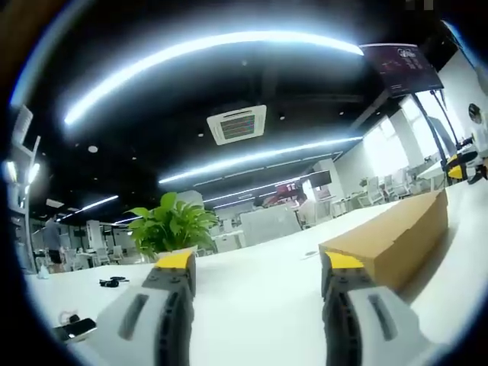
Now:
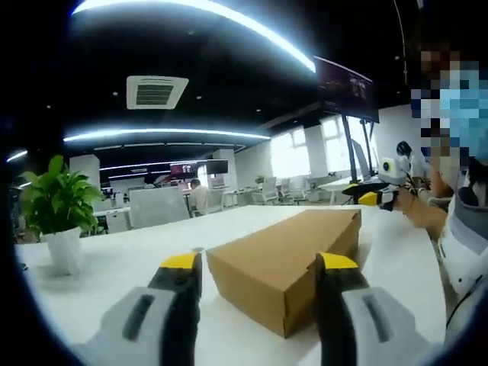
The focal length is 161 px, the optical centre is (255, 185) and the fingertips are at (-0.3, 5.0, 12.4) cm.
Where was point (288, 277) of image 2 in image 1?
[378, 249]
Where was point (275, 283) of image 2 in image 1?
[367, 254]
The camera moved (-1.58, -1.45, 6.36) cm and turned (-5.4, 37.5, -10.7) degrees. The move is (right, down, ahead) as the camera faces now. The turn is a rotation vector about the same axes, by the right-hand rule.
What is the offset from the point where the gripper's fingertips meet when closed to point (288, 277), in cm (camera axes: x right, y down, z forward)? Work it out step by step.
Same point in image 1: (378, 249)
Lens distortion: too large to triangulate
Depth by eye ≈ 13.7 cm
Right of the camera ≈ 3.3 cm
Down from the camera ≈ 9.0 cm
From the fingertips = (right, down, depth) - fingertips = (3.3, 9.0, 13.7) - (-0.3, 5.0, 12.4) = (3.6, 4.0, 1.3) cm
Would closing now pinch that exact spot? no
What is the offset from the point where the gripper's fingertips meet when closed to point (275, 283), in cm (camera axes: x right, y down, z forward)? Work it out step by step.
Same point in image 1: (367, 254)
Lens distortion: too large to triangulate
Depth by eye ≈ 13.1 cm
Right of the camera ≈ 1.9 cm
Down from the camera ≈ 9.3 cm
From the fingertips = (right, down, depth) - fingertips = (1.9, 9.3, 13.1) - (-0.3, 5.0, 12.4) = (2.2, 4.3, 0.7) cm
Would closing now pinch that exact spot? no
